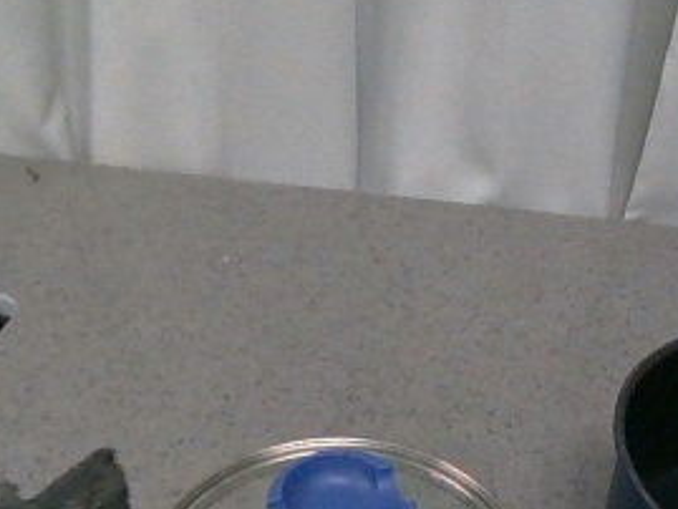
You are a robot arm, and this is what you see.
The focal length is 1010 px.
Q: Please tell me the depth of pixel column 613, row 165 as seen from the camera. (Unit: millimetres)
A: 698 millimetres
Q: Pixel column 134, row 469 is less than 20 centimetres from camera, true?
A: no
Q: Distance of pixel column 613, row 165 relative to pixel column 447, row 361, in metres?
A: 0.219 metres
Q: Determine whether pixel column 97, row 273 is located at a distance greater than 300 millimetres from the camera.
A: yes
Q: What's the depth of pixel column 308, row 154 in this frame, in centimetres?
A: 74.1 centimetres
